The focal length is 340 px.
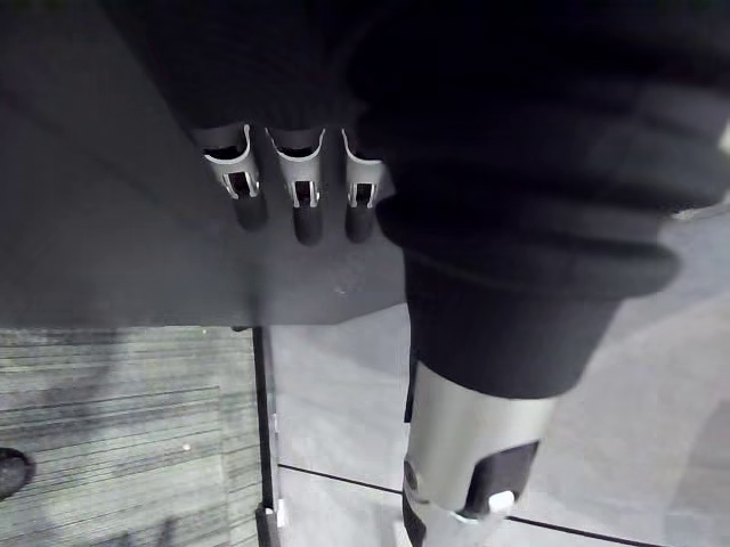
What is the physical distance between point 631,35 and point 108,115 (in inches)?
5.02

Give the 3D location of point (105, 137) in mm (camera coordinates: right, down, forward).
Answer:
(-85, -46, 109)

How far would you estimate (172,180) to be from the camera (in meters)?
0.138

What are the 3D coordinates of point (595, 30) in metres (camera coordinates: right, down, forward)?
(0.026, -0.030, 0.040)

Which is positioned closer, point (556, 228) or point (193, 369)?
point (556, 228)

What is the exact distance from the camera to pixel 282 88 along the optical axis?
2.44 inches

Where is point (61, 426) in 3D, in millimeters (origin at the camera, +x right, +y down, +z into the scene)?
(-476, 218, 520)

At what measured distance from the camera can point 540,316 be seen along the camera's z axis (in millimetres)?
56

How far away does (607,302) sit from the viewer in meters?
0.057

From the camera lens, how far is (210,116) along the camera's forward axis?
77 millimetres

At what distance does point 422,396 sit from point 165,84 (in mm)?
85

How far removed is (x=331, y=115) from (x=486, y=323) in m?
0.049

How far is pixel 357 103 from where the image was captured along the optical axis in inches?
2.45

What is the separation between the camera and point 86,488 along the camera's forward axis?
1.724 feet

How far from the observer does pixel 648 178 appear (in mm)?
47

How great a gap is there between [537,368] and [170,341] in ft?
2.426

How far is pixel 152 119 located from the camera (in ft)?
0.343

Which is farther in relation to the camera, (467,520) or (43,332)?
(43,332)

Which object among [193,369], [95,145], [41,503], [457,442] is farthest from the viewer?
[193,369]

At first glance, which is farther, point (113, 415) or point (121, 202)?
point (113, 415)

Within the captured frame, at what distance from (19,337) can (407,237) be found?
27.63 inches

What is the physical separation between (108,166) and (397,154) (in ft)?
0.386

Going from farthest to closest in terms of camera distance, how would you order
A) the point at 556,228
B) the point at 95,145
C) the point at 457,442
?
the point at 95,145 > the point at 457,442 > the point at 556,228
